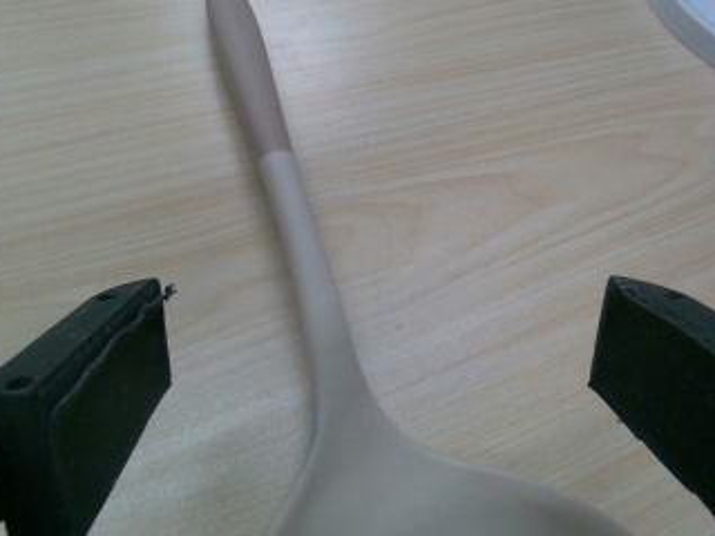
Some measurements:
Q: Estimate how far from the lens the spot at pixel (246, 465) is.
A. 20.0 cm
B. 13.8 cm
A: B
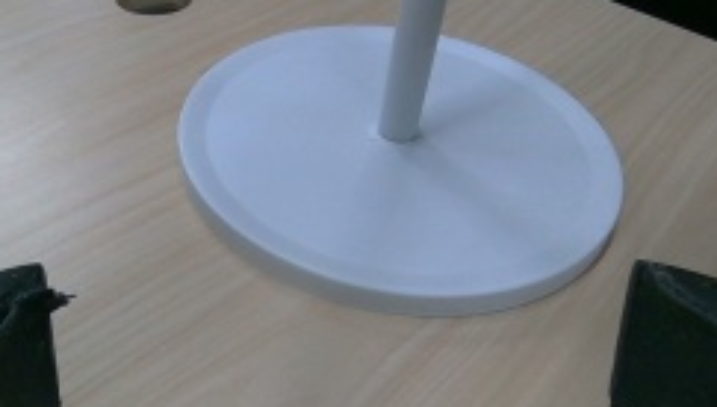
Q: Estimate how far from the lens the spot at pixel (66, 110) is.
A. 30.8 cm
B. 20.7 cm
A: A
